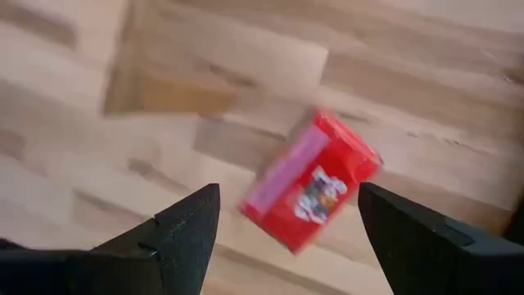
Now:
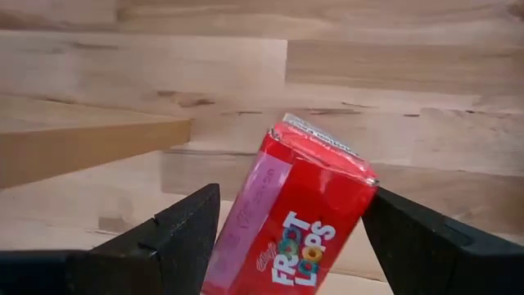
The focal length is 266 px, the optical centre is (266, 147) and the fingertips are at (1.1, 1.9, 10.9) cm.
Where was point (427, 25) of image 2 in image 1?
[441, 67]
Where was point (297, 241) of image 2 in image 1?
[320, 191]
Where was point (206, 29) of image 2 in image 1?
[264, 23]
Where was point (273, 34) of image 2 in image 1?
[318, 41]
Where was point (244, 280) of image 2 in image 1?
[274, 211]
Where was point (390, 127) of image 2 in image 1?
[395, 140]
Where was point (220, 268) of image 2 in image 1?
[261, 196]
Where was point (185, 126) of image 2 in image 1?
[227, 99]
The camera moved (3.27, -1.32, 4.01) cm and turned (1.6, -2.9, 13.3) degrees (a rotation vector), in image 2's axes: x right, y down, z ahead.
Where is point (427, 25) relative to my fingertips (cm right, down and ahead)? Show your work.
Match in image 1: (441, 67)
Lens distortion: small
With the camera's turn undone = (441, 67) rotated by (-1.6, 2.9, -13.3) degrees = (436, 32)
Disparity in x = 436 - 427 = 9 px, too small to triangulate
Depth ≈ 18.7 cm
Right of the camera ≈ 11.5 cm
Down from the camera ≈ -8.7 cm
From the fingertips = (right, down, depth) - fingertips = (11.5, -8.7, 18.7) - (1.1, 1.9, 10.9) = (10.4, -10.6, 7.8) cm
Between the fingers? no
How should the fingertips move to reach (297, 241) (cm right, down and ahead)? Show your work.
Match in image 1: (320, 191)
Lens distortion: small
With the camera's turn undone = (320, 191) rotated by (-1.6, 2.9, -13.3) degrees = (344, 184)
Disparity in y = 184 - 241 = -57 px
Pixels from centre = 184 - 147 = 37 px
Depth = (focal length * move down - pixels from centre * move ahead) / disparity = (266 * (-1.32) - 37 * 4.01) / (-57) = (-351.12 - 148.37) / (-57) = -499.49 / (-57) = 8.8 cm
Right of the camera = (x - centre x) * depth / focal length = (297 - 266) * 8.8 / 266 = 1.0 cm
Down from the camera = (y - centre y) * depth / focal length = (241 - 147) * 8.8 / 266 = 3.1 cm
From the fingertips = (right, down, depth) - fingertips = (1.0, 3.1, 8.8) - (1.1, 1.9, 10.9) = (-0.1, 1.2, -2.1) cm
Between the fingers? yes
